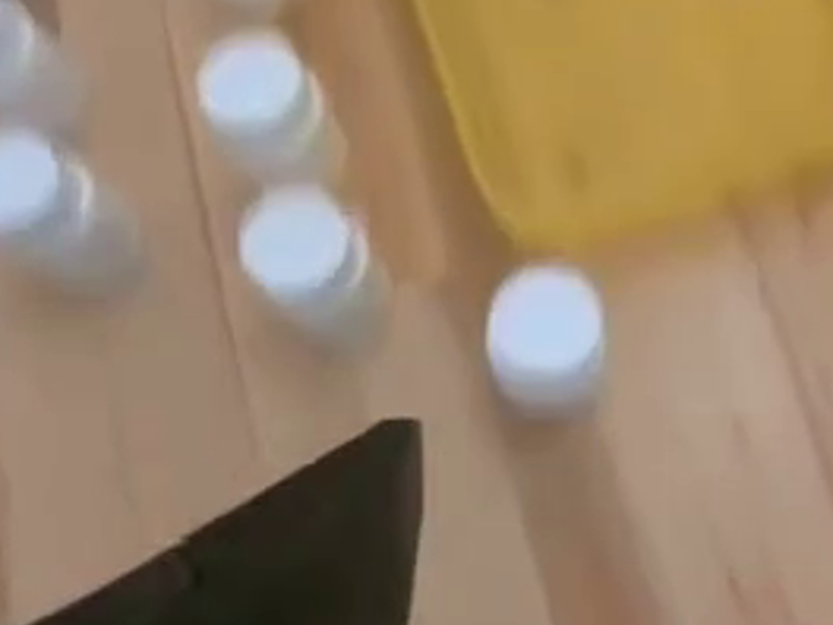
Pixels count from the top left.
the bottle cap located at 11,181 depth value:
0.331 metres
the round cap located at 298,232 measured width:
0.038 metres
